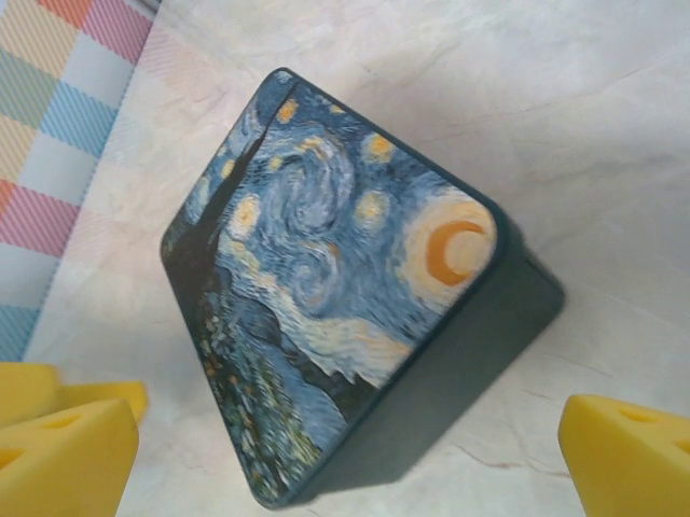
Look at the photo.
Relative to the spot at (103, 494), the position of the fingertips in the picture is higher.
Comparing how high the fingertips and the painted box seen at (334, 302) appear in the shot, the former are lower.
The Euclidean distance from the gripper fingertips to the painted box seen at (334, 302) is 6.0 centimeters.
